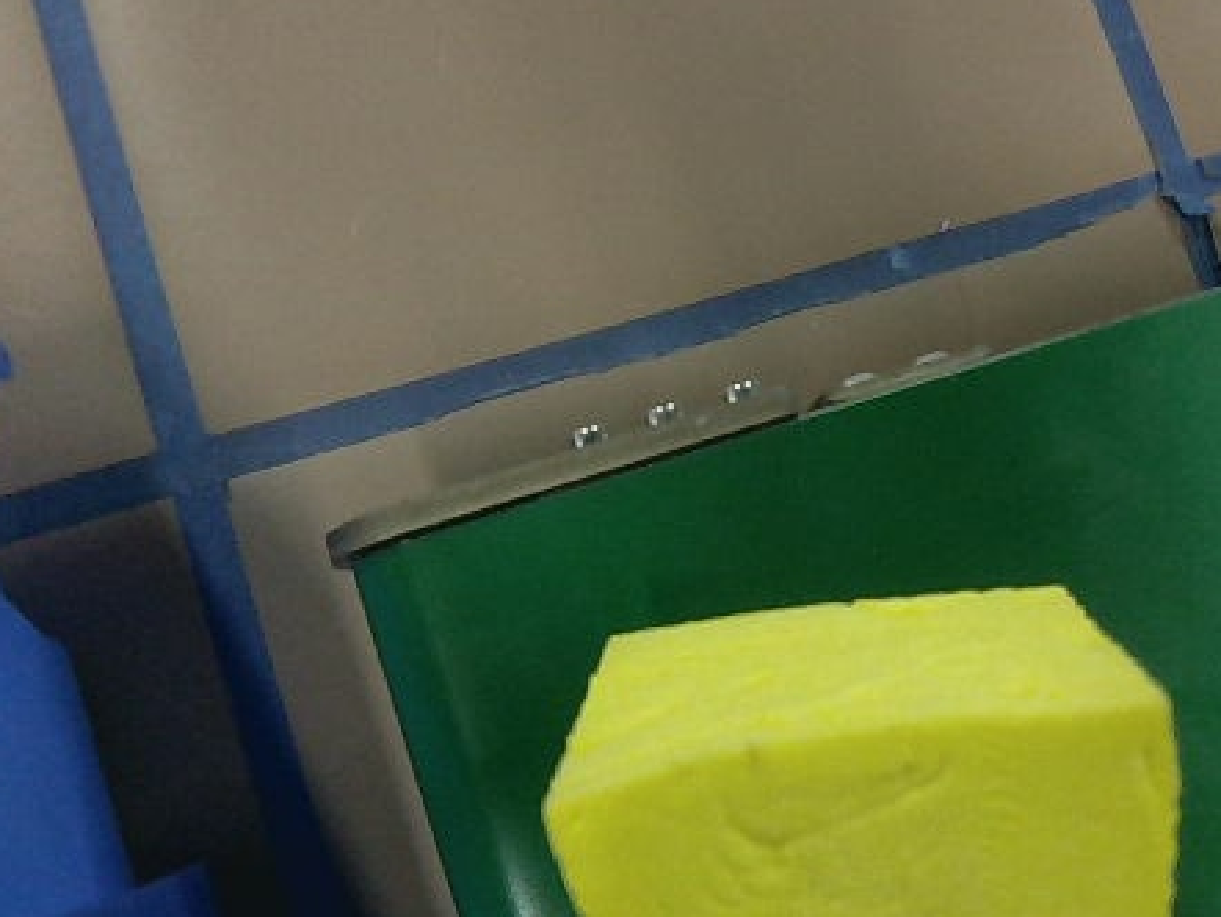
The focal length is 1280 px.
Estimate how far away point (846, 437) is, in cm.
22.5
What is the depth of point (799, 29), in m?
0.313
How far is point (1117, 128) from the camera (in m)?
0.323
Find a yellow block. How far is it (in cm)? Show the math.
Position in the image: (863, 835)
Edge pixels: (562, 864), (1172, 864)
Span in the image = 1172 - 562 = 610 px
True span ≈ 6.0 cm
Distance from the camera = focal length · true span / span in the image = 1280 · 6.0 / 610 = 12.6 cm
